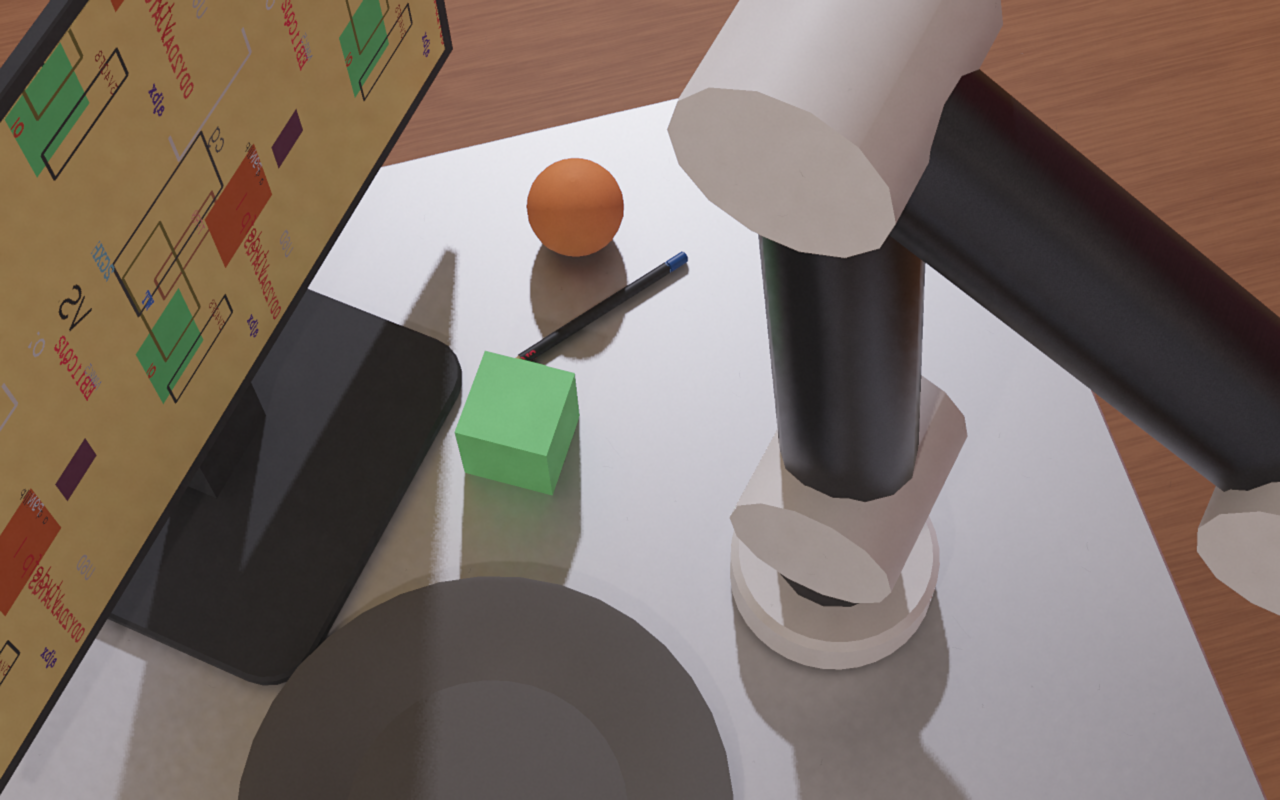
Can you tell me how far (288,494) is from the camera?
3.343ft

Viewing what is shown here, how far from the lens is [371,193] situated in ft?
3.669

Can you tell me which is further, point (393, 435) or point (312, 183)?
point (393, 435)

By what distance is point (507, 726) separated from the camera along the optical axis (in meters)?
0.963

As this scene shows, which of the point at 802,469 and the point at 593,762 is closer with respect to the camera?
the point at 802,469

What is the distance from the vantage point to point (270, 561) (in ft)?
3.286

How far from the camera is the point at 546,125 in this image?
2.051 m

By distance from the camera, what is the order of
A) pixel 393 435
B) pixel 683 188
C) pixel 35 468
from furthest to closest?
pixel 683 188
pixel 393 435
pixel 35 468

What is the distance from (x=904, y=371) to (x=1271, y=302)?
50.98 inches

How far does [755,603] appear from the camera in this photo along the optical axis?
3.146 feet

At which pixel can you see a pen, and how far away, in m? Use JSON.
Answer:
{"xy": [603, 307], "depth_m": 1.071}

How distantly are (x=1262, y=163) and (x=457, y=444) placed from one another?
1297mm

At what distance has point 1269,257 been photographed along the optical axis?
1.955m

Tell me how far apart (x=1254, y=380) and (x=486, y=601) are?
1.484ft

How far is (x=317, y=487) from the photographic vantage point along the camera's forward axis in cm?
102.1

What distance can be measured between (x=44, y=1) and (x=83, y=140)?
4.991 feet

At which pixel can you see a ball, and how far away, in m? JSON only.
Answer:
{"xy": [575, 206], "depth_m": 1.049}

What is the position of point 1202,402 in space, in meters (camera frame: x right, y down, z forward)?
(0.200, 0.001, 0.664)

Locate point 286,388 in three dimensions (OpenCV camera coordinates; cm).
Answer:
(-19.9, -0.6, 104.9)
